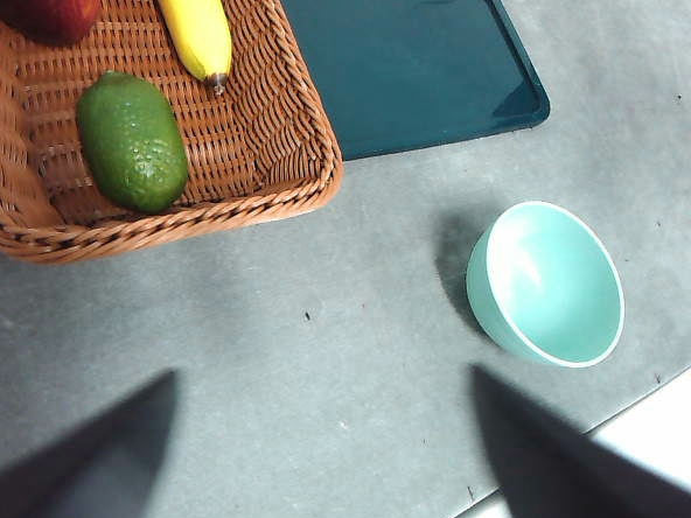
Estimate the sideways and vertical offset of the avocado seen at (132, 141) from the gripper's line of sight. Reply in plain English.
Before approaching the avocado seen at (132, 141), the arm must first move 10.2 centimetres left and 2.8 centimetres up.

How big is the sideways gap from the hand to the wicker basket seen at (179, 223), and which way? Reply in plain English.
The lateral move that lines the hand up with the wicker basket seen at (179, 223) is 7.7 centimetres left.

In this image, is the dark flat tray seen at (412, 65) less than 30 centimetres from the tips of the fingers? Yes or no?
no

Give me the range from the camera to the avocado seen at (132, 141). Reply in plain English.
The distance between the lens and the avocado seen at (132, 141) is 27.6 centimetres.

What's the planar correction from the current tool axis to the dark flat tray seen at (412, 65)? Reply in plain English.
The sideways and vertical offset from the gripper's axis to the dark flat tray seen at (412, 65) is 7.4 centimetres right and 6.2 centimetres up.

